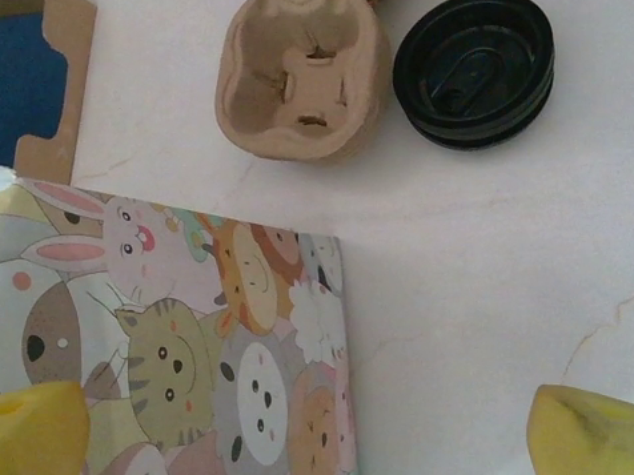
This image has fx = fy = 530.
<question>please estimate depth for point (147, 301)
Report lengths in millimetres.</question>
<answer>180 millimetres</answer>
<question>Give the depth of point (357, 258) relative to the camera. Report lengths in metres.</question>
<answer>0.362 metres</answer>
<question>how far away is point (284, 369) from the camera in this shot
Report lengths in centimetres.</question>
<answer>25.2 centimetres</answer>
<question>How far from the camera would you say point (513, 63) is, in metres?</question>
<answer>0.304 metres</answer>
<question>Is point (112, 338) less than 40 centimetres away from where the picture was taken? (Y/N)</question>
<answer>Y</answer>
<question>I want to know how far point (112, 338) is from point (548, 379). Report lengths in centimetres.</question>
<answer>25.2 centimetres</answer>
